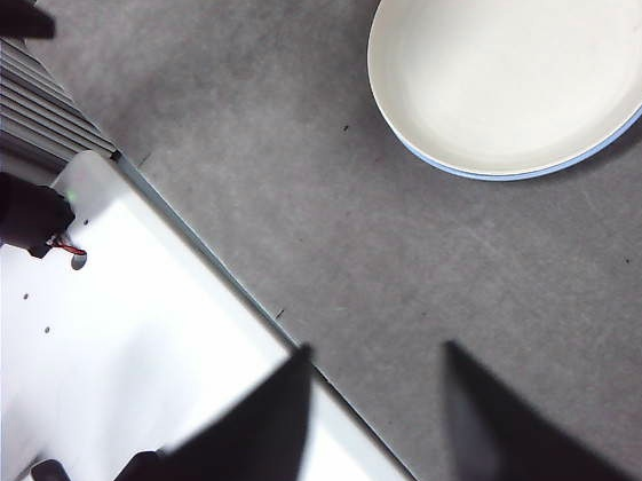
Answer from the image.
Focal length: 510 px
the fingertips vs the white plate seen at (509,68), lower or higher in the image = lower
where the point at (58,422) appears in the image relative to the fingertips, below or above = below
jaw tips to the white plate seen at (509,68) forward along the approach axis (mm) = 290
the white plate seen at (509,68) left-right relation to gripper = right
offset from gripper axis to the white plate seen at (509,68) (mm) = 97 to the right / 49 up
